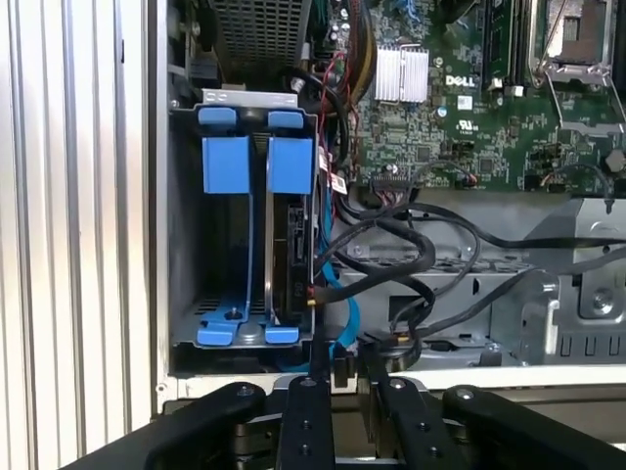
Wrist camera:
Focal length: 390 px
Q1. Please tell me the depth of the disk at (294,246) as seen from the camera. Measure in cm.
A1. 19.3

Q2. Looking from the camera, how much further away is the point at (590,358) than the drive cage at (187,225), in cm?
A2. 5.2

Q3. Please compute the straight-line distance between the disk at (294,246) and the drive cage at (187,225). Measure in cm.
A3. 7.1

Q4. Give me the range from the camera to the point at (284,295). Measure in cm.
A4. 19.4

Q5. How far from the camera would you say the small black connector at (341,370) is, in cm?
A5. 15.2

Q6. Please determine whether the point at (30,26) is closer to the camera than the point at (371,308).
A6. no

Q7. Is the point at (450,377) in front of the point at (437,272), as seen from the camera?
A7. yes

